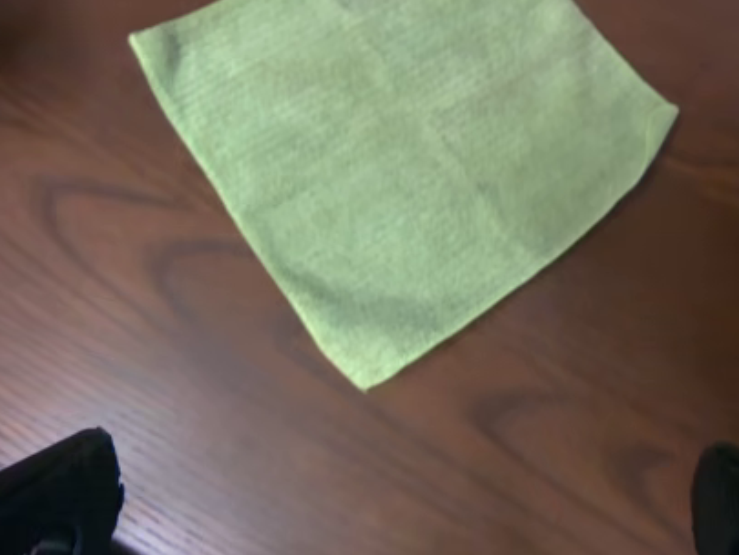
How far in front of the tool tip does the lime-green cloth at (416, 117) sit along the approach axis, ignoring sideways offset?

about 0.356 meters

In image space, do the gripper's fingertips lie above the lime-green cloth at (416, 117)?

no

